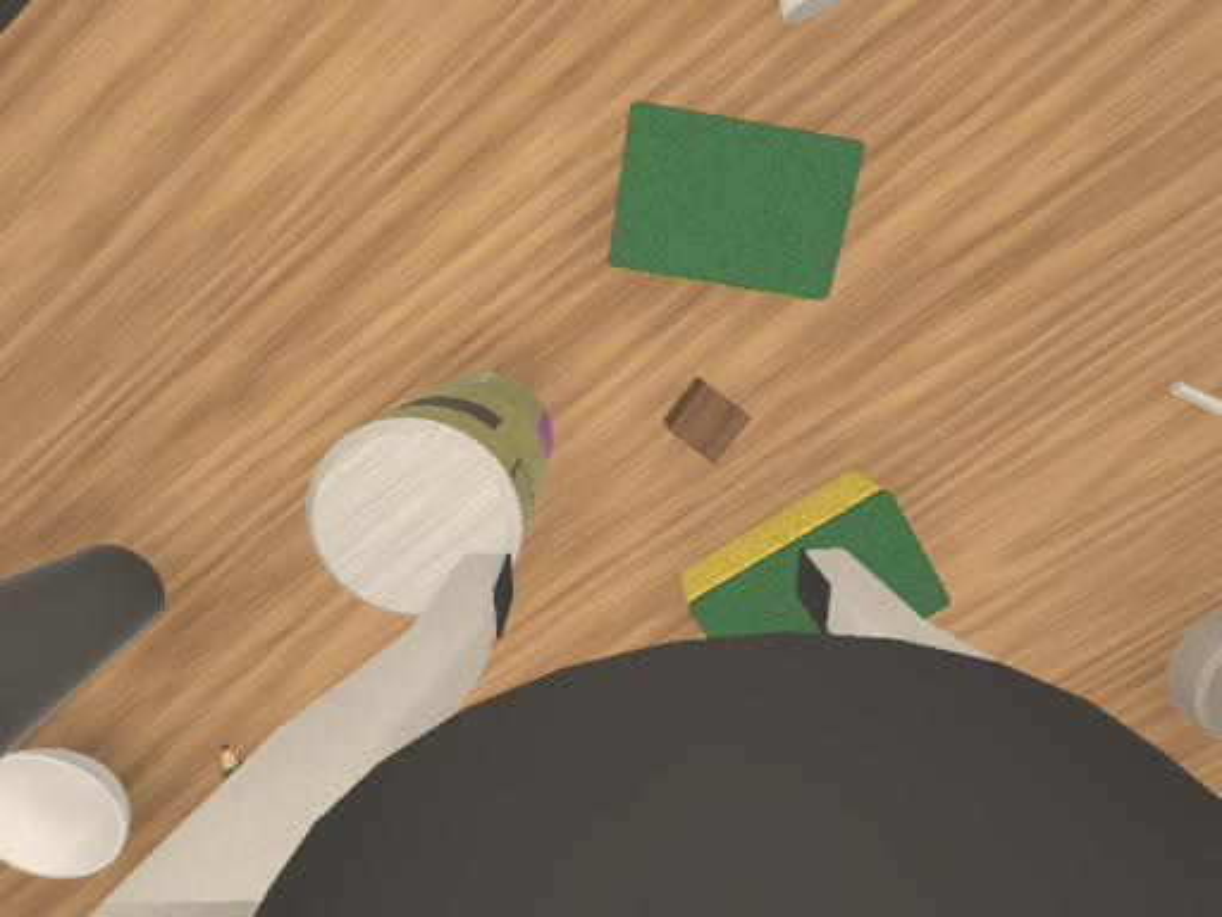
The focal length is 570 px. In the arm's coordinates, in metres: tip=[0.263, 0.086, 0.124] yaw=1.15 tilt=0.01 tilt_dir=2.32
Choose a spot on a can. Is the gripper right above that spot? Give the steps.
Can: pixel (430, 488)
Spot straight below the gripper: (624, 414)
Error right in the picture ≈ -0.062 m
Error up in the picture ≈ 0.003 m
Picture right, in the arm's axes = (cos(yaw), sin(yaw)) = (cos(1.15), sin(1.15)) = (0.408, 0.913)
Picture up, in the arm's axes = (-sin(yaw), cos(yaw)) = (-0.913, 0.408)
Move = error right × picture right + error up × picture up = -0.062 × (0.408, 0.913) + 0.003 × (-0.913, 0.408) = (-0.028, -0.055) m
New position = tip + move = (0.263, 0.086) + (-0.028, -0.055) = (0.235, 0.031) m
Length of the move = √((-0.028)² + (-0.055)²) = 0.062 m
Lined up (within 0.02 m)? 0.062 ≥ 0.02, so no
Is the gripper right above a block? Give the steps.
Block: pixel (705, 421)
Spot straight below the gripper: (624, 414)
Error right in the picture ≈ 0.036 m
Error up in the picture ≈ 0.002 m
Picture right, in the arm's axes = (cos(yaw), sin(yaw)) = (cos(1.15), sin(1.15)) = (0.408, 0.913)
Picture up, in the arm's axes = (-sin(yaw), cos(yaw)) = (-0.913, 0.408)
Move = error right × picture right + error up × picture up = 0.036 × (0.408, 0.913) + 0.002 × (-0.913, 0.408) = (0.013, 0.034) m
New position = tip + move = (0.263, 0.086) + (0.013, 0.034) = (0.276, 0.120) m
Length of the move = √(0.013² + 0.034²) = 0.036 m
Lined up (within 0.02 m)? 0.036 ≥ 0.02, so no
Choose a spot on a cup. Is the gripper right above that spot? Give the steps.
Cup: pixel (68, 629)
Spot straight below the gripper: (624, 414)
Error right in the picture ≈ -0.247 m
Error up in the picture ≈ -0.081 m
Picture right, in the arm's axes = (cos(yaw), sin(yaw)) = (cos(1.15), sin(1.15)) = (0.408, 0.913)
Picture up, in the arm's axes = (-sin(yaw), cos(yaw)) = (-0.913, 0.408)
Move = error right × picture right + error up × picture up = -0.247 × (0.408, 0.913) + (-0.081) × (-0.913, 0.408) = (-0.027, -0.259) m
New position = tip + move = (0.263, 0.086) + (-0.027, -0.259) = (0.236, -0.173) m
Length of the move = √((-0.027)² + (-0.259)²) = 0.260 m
Lined up (within 0.02 m)? 0.260 ≥ 0.02, so no
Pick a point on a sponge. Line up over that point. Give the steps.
Sponge: pixel (767, 559)
Spot straight below the gripper: (624, 414)
Error right in the picture ≈ 0.067 m
Error up in the picture ≈ -0.063 m
Picture right, in the arm's axes = (cos(yaw), sin(yaw)) = (cos(1.15), sin(1.15)) = (0.408, 0.913)
Picture up, in the arm's axes = (-sin(yaw), cos(yaw)) = (-0.913, 0.408)
Move = error right × picture right + error up × picture up = 0.067 × (0.408, 0.913) + (-0.063) × (-0.913, 0.408) = (0.085, 0.035) m
New position = tip + move = (0.263, 0.086) + (0.085, 0.035) = (0.348, 0.121) m
Length of the move = √(0.085² + 0.035²) = 0.092 m
Lined up before the move (within 0.02 m)? 0.092 ≥ 0.02, so no
